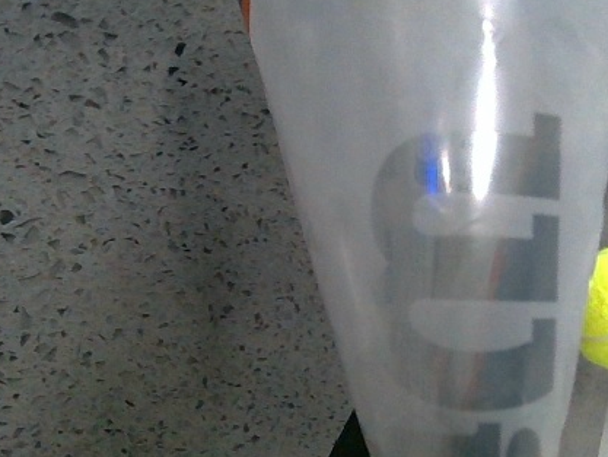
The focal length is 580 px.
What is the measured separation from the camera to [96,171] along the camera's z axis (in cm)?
12.9

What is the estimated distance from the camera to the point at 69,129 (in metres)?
0.125

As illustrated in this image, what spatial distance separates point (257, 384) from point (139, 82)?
86mm

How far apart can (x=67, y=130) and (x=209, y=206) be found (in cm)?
3.8

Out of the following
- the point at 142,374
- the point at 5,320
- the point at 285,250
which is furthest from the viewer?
the point at 285,250

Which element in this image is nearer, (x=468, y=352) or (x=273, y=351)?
(x=468, y=352)

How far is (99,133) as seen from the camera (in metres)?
0.129

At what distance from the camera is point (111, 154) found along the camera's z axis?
131 millimetres

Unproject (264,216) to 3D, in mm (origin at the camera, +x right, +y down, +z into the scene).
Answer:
(-10, -3, 161)

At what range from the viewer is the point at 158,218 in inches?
5.49

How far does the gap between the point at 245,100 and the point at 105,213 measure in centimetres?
4.7

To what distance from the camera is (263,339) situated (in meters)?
0.165

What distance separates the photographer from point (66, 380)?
128 millimetres

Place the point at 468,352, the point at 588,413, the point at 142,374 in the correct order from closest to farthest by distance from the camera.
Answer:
1. the point at 468,352
2. the point at 142,374
3. the point at 588,413

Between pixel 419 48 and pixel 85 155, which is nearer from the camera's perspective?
pixel 419 48

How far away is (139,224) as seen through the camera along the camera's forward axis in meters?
0.137

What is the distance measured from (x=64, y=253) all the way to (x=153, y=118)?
0.118 feet

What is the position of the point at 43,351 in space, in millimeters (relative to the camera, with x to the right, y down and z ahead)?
(-54, 26, 125)

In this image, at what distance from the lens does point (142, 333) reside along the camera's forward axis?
0.458 ft

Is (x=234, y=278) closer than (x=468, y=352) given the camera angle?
No

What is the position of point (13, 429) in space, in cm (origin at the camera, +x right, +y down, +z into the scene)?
(-5.9, 4.2, 12.2)

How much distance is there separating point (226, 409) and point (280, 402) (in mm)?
20
